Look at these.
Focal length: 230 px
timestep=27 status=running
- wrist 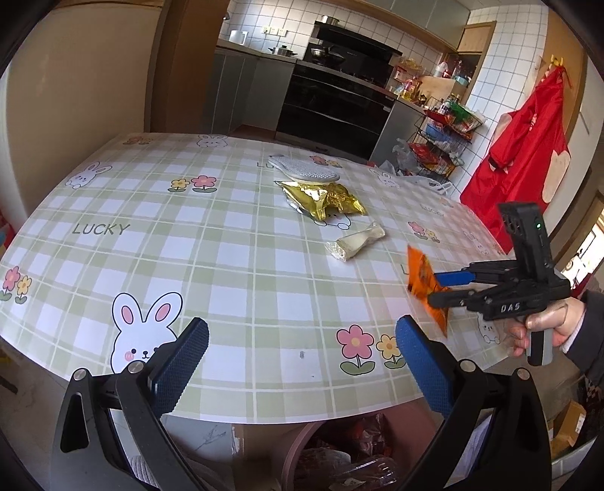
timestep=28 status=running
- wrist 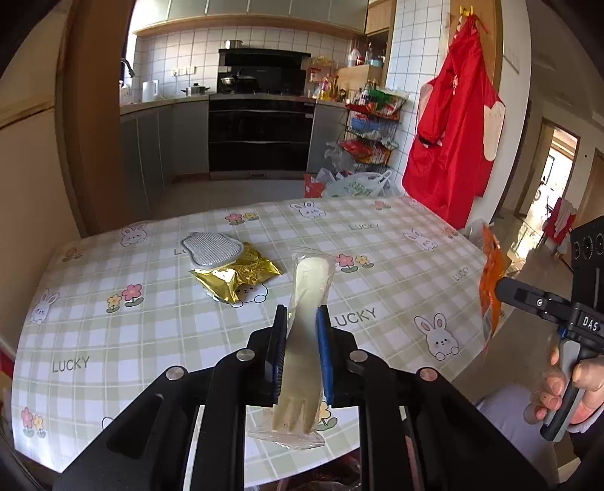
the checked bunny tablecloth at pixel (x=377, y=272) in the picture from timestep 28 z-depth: 44cm
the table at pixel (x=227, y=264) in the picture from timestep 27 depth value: 24cm
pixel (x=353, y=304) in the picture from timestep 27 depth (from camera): 25cm
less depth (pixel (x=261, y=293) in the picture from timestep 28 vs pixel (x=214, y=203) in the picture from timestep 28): pixel (x=261, y=293) in the picture from timestep 28
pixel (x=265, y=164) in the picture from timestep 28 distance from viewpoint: 200cm
